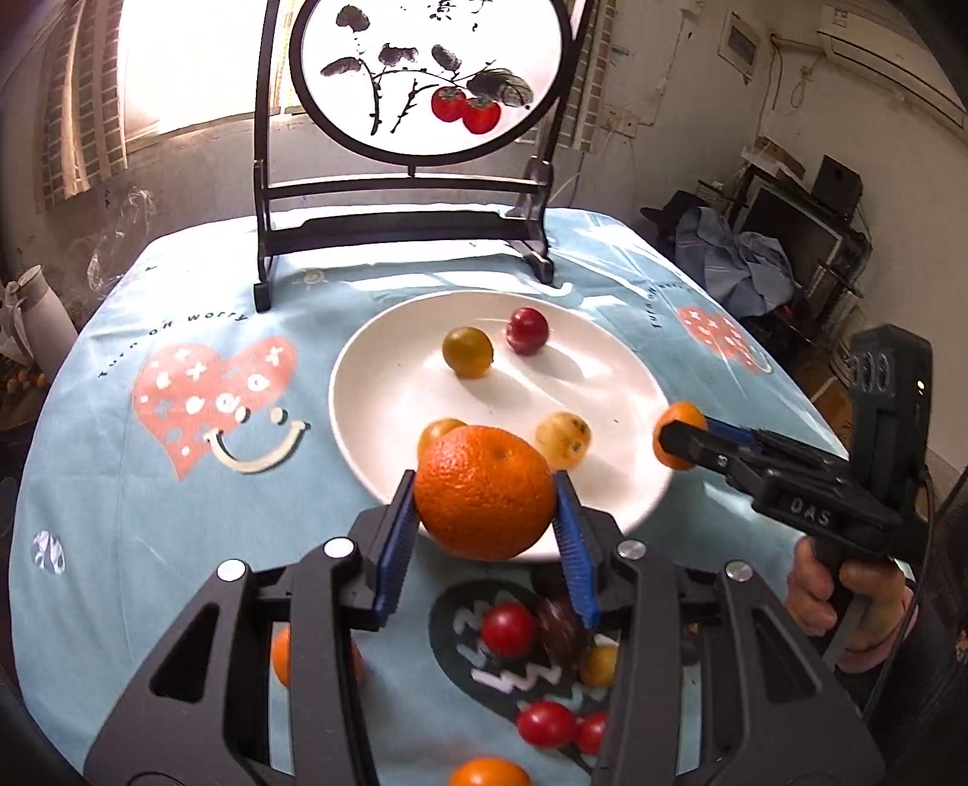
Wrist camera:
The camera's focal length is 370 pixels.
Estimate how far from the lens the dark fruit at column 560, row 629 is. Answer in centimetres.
15.0
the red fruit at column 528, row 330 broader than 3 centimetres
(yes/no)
Yes
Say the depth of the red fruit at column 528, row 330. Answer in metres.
0.318
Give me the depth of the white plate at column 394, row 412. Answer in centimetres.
26.3
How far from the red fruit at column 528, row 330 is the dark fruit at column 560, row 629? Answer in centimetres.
23.6
